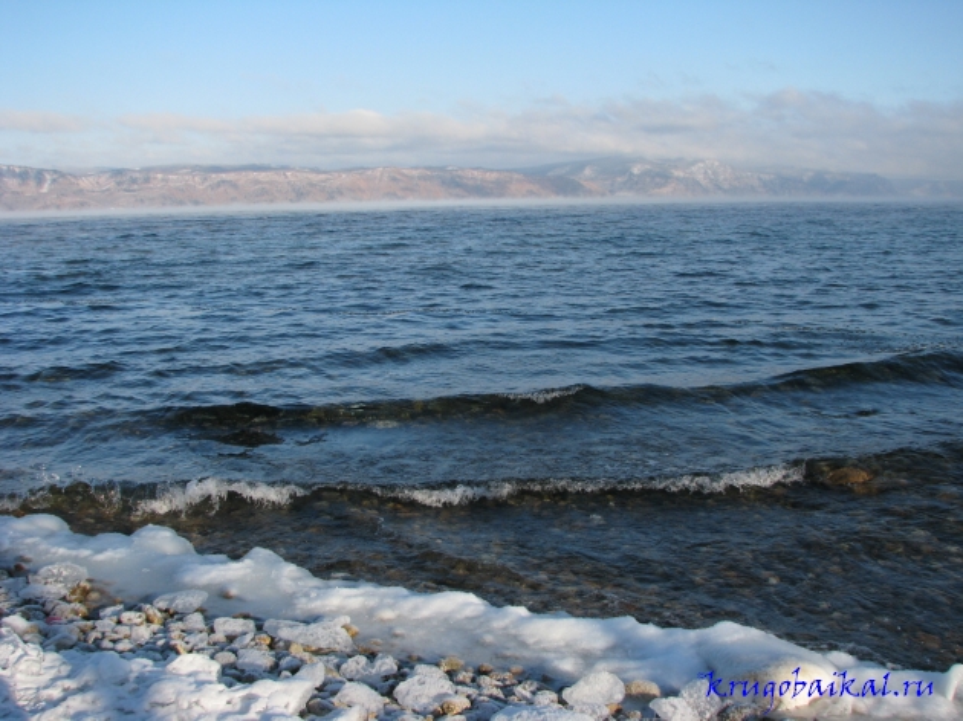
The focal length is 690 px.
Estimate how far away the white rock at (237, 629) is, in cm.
533.4
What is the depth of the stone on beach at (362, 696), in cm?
440.2
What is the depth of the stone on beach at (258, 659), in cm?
481.8
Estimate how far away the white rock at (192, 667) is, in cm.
456.2
